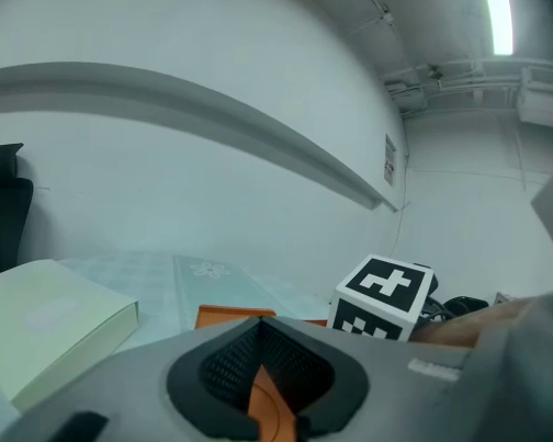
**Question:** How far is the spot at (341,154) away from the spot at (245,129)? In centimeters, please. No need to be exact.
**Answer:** 70 centimeters

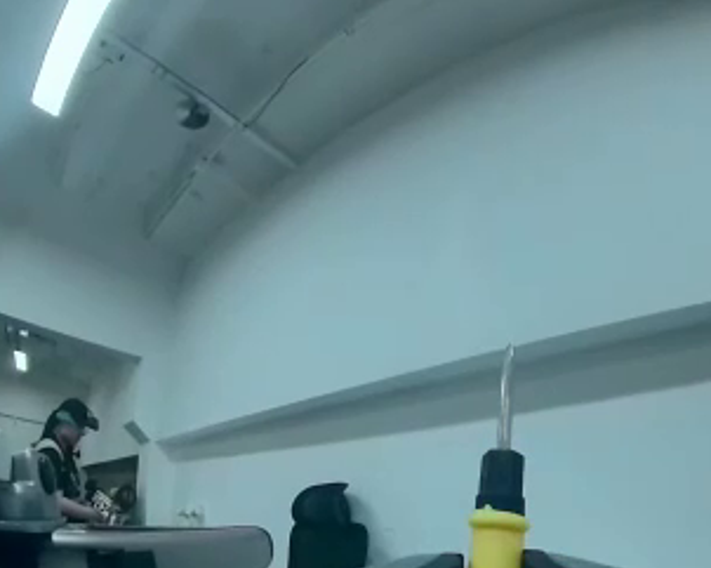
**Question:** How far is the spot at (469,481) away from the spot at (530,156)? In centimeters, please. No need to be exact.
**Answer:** 110 centimeters

